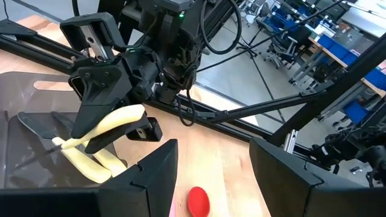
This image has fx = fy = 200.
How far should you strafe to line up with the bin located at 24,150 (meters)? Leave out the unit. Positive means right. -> -0.259
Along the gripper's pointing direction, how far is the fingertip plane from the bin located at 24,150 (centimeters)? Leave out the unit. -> 14.9
